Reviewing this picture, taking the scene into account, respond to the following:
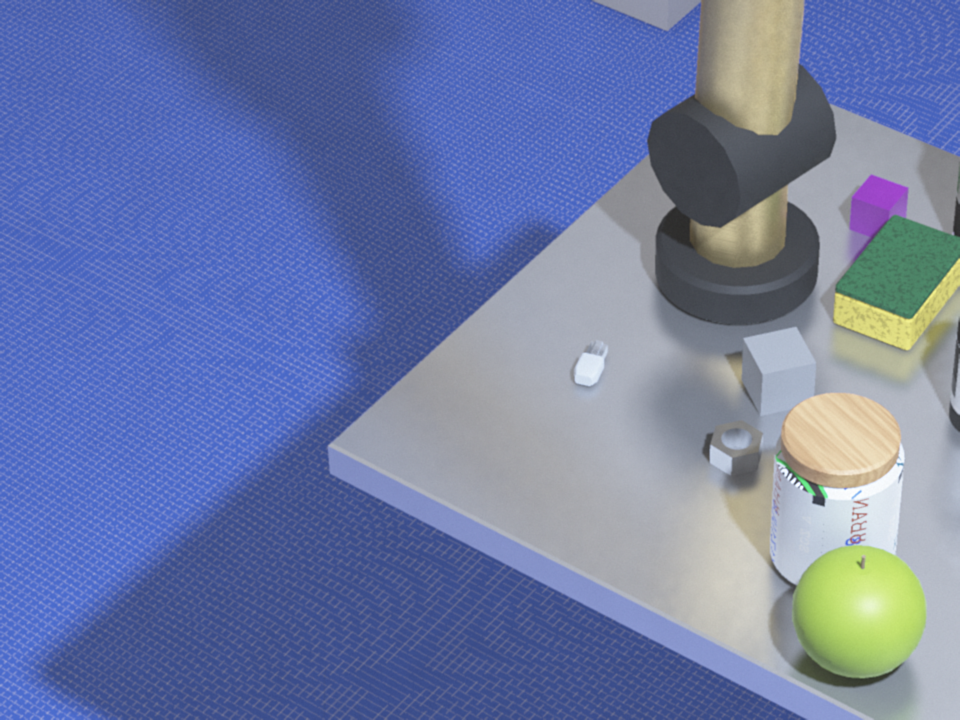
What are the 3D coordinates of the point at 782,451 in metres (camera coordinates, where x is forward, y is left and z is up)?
(1.946, -0.187, -0.057)

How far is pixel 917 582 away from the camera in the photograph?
1.92 m

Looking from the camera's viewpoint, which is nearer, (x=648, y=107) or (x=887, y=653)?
(x=887, y=653)

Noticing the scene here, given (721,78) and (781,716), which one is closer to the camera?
(721,78)

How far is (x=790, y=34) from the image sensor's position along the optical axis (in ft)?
6.73

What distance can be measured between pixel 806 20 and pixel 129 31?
76.9 centimetres

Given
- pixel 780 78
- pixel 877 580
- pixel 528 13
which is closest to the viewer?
pixel 877 580

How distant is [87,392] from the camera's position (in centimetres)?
312.7

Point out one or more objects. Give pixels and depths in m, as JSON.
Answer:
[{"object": "jar", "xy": [834, 480], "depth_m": 1.921}, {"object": "cube", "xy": [778, 370], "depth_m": 2.093}]

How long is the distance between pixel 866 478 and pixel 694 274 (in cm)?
29.5

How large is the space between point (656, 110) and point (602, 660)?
0.81 m

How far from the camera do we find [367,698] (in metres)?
2.82

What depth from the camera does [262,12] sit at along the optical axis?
359.5 centimetres

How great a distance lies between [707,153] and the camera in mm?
2098

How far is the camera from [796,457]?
192.9 centimetres

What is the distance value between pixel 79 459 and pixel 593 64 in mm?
808

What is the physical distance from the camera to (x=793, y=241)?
2195 mm

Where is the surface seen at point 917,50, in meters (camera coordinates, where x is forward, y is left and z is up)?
(3.512, -0.489, 0.346)
